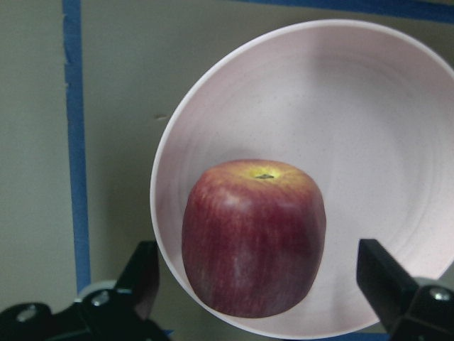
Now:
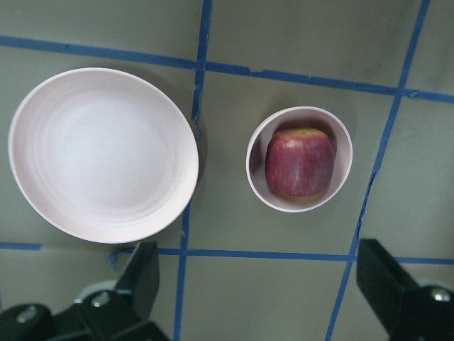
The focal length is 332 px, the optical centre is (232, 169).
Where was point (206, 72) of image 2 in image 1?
out of view
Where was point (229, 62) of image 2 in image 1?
out of view
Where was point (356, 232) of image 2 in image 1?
out of view
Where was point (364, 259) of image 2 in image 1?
on the gripper
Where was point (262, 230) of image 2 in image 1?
out of view
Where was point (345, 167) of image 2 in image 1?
out of view
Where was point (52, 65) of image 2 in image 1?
[224, 24]
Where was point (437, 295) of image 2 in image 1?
on the gripper
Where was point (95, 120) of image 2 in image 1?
[291, 124]
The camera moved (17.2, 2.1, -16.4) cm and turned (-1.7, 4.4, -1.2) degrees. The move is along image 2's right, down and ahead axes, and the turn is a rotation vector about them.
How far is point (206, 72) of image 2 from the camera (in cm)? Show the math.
In image 1: out of view, so can't triangulate
Depth ≈ 36.9 cm
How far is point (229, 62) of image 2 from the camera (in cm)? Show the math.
In image 1: out of view, so can't triangulate
Depth ≈ 36.9 cm
